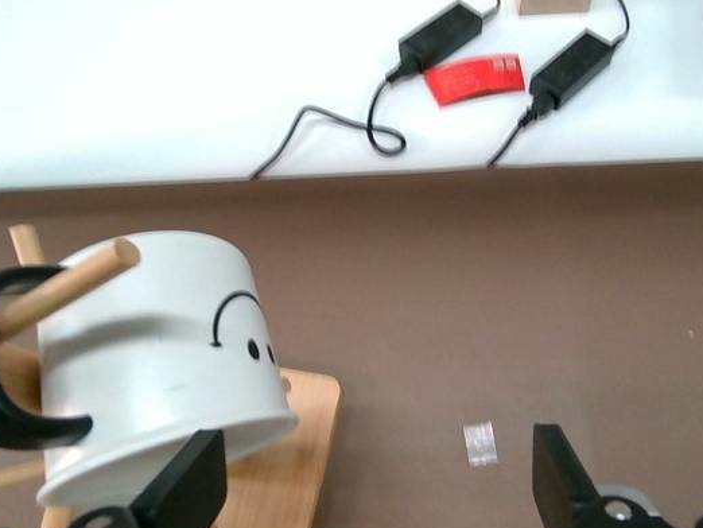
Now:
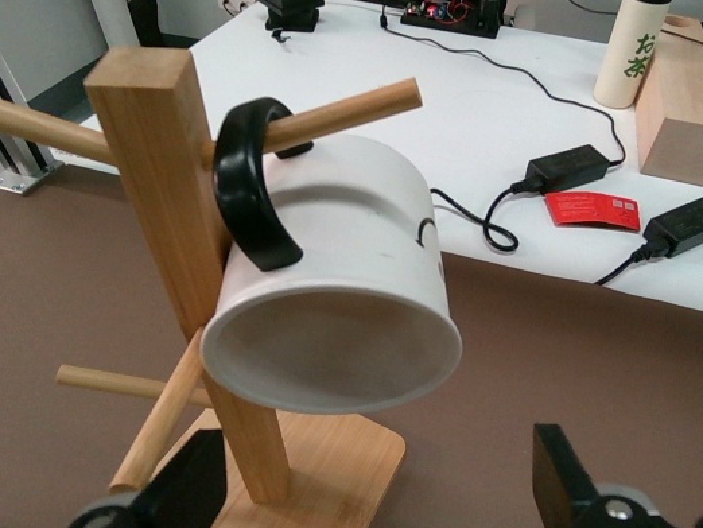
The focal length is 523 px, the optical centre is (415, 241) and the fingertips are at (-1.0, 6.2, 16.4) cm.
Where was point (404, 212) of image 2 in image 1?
[191, 317]
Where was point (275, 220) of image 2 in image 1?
[37, 419]
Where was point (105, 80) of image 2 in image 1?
out of view
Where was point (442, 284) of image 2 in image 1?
[251, 366]
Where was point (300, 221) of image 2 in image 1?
[84, 379]
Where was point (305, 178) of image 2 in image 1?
[78, 322]
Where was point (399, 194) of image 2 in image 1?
[182, 297]
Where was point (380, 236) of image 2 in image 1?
[166, 366]
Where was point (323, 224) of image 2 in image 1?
[106, 376]
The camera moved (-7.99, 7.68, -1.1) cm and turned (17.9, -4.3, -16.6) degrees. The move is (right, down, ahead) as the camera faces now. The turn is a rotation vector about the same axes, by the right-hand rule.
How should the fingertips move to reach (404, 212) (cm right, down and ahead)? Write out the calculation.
In image 1: (191, 317)
Lens distortion: small
Corrected for the turn = (191, 317) rotated by (-17.9, 4.3, 16.6) degrees = (183, 422)
Disparity in x = 183 - 404 = -221 px
Pixels from centre = 183 - 415 = -232 px
Depth = (focal length · move right - pixels from centre · move ahead) / disparity = (523 · (-7.99) - (-232) · (-1.1)) / (-221) = (-4178.77 - 255.2) / (-221) = -4433.97 / (-221) = 20.1 cm
Right of the camera = (x - centre x) · depth / focal length = (404 - 415) · 20.1 / 523 = -0.4 cm
Down from the camera = (y - centre y) · depth / focal length = (212 - 241) · 20.1 / 523 = -1.1 cm
From the fingertips = (right, down, depth) - fingertips = (-0.4, -1.1, 20.1) - (-1.0, 6.2, 16.4) = (0.6, -7.3, 3.7) cm
Is that point where the fingertips would close? no
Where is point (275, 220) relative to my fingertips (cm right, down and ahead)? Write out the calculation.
In image 1: (37, 419)
Lens distortion: small
Corrected for the turn = (37, 419) rotated by (-17.9, 4.3, 16.6) degrees = (-12, 481)
Disparity in x = -12 - 275 = -287 px
Pixels from centre = -12 - 415 = -427 px
Depth = (focal length · move right - pixels from centre · move ahead) / disparity = (523 · (-7.99) - (-427) · (-1.1)) / (-287) = (-4178.77 - 469.7) / (-287) = -4648.47 / (-287) = 16.2 cm
Right of the camera = (x - centre x) · depth / focal length = (275 - 415) · 16.2 / 523 = -4.3 cm
Down from the camera = (y - centre y) · depth / focal length = (220 - 241) · 16.2 / 523 = -0.7 cm
From the fingertips = (right, down, depth) - fingertips = (-4.3, -0.7, 16.2) - (-1.0, 6.2, 16.4) = (-3.3, -6.9, -0.2) cm
Is that point where the fingertips would close? no
